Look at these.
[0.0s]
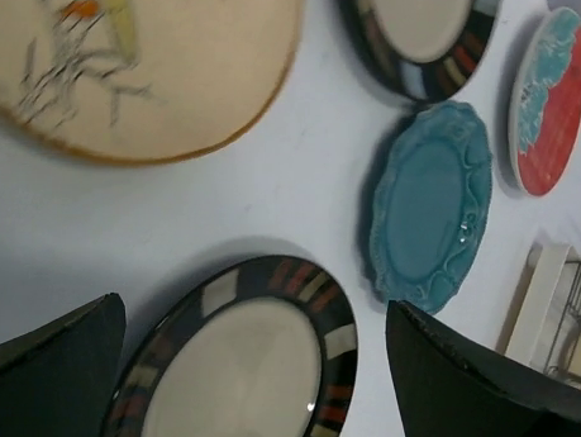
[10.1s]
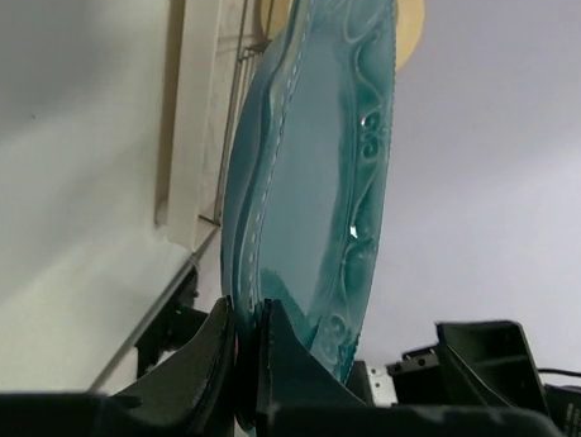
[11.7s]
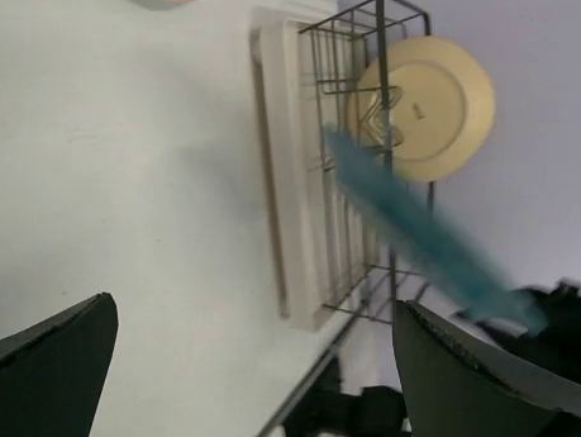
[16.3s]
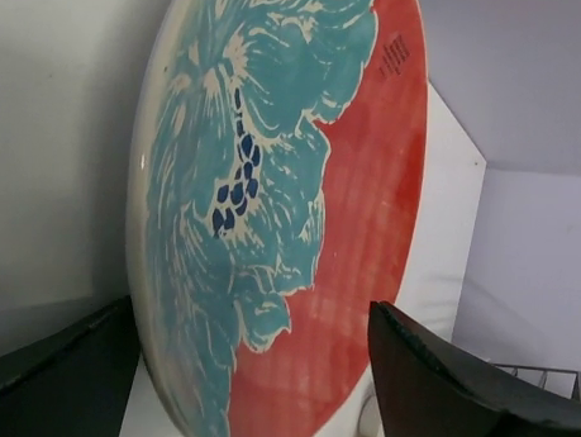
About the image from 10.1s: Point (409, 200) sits 842 mm from the camera.
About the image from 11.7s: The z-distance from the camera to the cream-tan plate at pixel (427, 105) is 697 mm.
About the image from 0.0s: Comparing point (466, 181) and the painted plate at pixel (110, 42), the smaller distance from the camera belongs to the painted plate at pixel (110, 42).
